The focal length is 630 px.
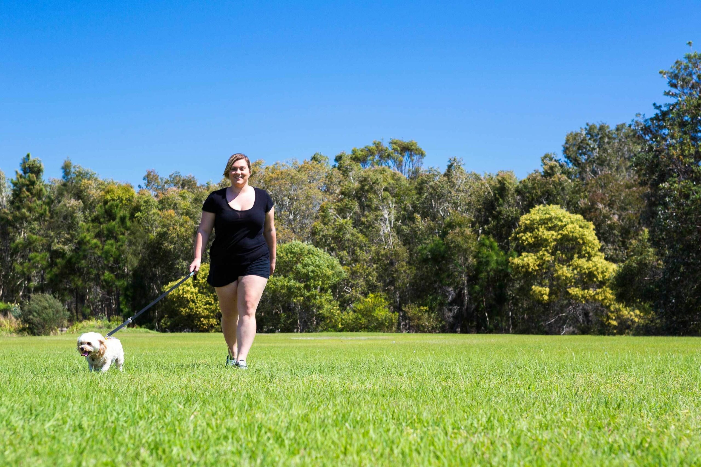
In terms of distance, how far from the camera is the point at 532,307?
121 ft

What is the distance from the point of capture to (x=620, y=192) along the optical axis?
1531 inches

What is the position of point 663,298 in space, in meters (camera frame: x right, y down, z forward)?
(13.31, 2.74, 26.92)

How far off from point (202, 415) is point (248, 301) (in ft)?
10.9

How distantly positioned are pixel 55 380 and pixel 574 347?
1042 cm

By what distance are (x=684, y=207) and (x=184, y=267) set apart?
31.2 meters

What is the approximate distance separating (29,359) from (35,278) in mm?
40384

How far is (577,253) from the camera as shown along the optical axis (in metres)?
34.7

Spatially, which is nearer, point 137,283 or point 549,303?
point 549,303

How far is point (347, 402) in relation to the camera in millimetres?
3840

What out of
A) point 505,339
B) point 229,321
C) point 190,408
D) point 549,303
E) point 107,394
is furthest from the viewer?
point 549,303

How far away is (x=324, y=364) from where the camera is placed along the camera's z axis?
706 cm

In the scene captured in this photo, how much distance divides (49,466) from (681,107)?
1185 inches

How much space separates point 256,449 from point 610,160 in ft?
172

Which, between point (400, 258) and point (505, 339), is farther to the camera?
point (400, 258)

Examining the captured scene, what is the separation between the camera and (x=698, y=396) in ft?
14.4

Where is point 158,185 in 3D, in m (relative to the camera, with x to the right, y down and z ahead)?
(-17.24, -4.36, 57.06)

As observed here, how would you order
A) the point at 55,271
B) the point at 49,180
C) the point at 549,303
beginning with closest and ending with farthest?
the point at 549,303 < the point at 55,271 < the point at 49,180

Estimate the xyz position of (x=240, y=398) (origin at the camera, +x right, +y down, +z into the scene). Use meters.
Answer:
(-0.68, 1.01, 3.89)

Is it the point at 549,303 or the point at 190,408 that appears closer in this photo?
the point at 190,408

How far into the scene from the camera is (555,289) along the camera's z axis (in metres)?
34.8

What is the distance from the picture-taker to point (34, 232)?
42.7 m

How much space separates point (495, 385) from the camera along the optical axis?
4.82 metres
